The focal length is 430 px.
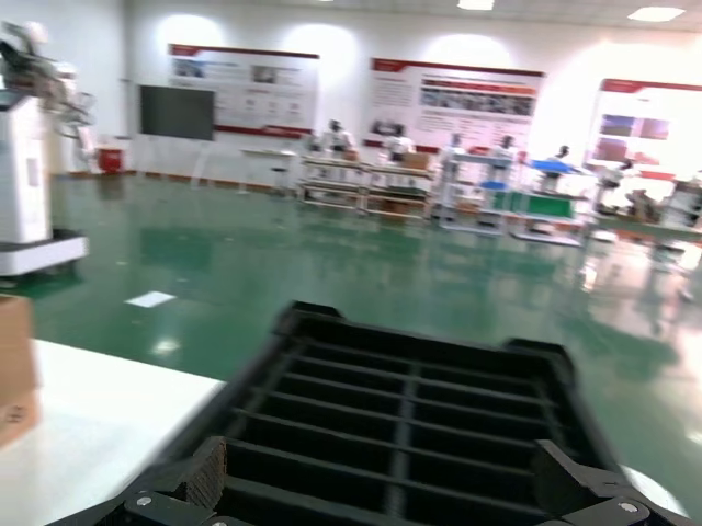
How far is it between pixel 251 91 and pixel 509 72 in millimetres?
3826

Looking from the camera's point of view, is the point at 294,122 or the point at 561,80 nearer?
the point at 561,80

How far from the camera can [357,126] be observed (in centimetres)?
660.9

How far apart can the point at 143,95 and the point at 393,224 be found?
422.8 centimetres

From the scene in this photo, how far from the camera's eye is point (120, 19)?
21.337 ft

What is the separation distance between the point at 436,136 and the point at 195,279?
4.503m

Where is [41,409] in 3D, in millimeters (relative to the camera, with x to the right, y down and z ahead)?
(-402, 185, 547)

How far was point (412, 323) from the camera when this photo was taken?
279.6cm

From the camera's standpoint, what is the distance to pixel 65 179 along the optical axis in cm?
633.4

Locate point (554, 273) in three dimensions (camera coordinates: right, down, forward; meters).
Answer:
(2.072, 0.079, 4.410)

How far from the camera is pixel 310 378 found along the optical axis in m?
0.441

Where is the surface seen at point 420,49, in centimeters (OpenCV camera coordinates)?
(97.7, -313.6, 620.1)

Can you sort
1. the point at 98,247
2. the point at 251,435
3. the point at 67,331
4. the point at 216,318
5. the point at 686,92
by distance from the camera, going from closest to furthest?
1. the point at 251,435
2. the point at 67,331
3. the point at 216,318
4. the point at 98,247
5. the point at 686,92

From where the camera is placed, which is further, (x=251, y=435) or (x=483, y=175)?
(x=483, y=175)

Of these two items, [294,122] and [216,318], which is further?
[294,122]

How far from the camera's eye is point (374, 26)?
20.508 feet

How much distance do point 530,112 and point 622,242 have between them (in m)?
2.412

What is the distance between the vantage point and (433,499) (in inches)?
12.25

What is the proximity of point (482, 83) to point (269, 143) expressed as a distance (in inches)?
130.32

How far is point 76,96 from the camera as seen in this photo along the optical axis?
2840 millimetres

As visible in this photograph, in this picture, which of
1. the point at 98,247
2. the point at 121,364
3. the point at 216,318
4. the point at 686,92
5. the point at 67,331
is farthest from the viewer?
the point at 686,92

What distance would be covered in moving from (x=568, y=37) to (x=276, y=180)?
4627 mm

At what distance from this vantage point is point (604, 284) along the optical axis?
168.18 inches
